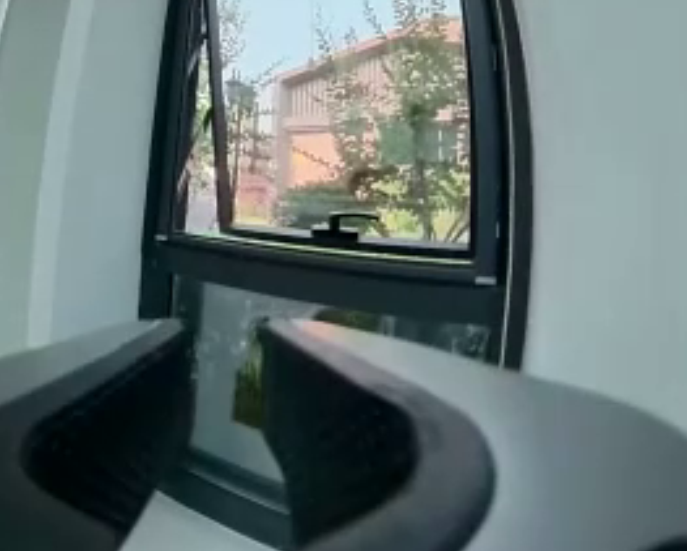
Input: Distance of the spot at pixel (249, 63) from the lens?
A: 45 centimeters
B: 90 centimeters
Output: B
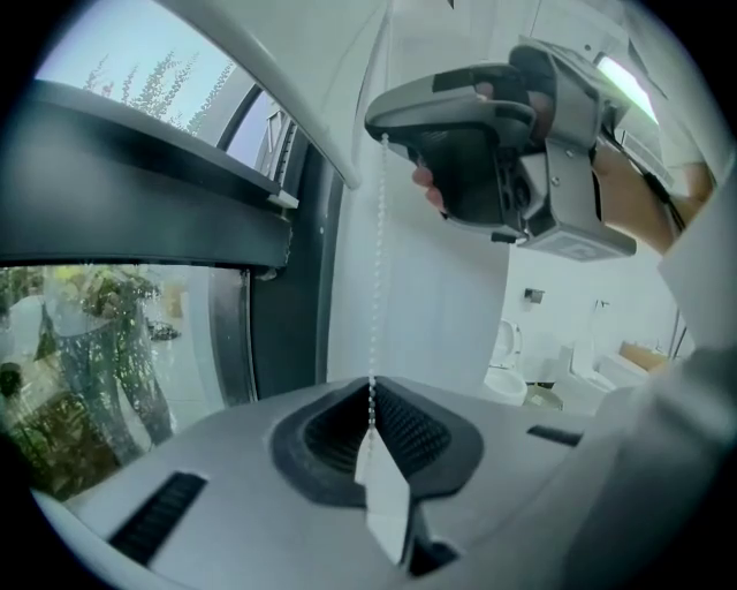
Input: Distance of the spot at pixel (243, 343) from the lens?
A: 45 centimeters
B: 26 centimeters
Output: B
